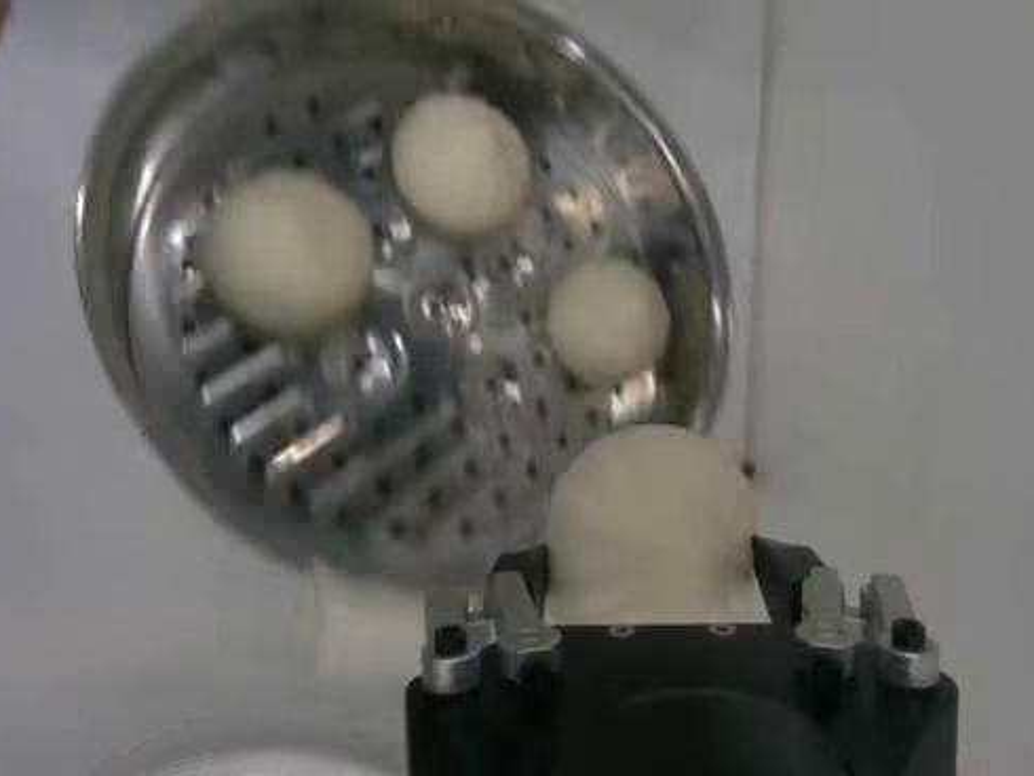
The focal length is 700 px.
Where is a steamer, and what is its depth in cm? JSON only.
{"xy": [397, 275], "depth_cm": 38.2}
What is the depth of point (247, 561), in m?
0.448
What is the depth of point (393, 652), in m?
0.300
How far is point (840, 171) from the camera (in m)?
0.623
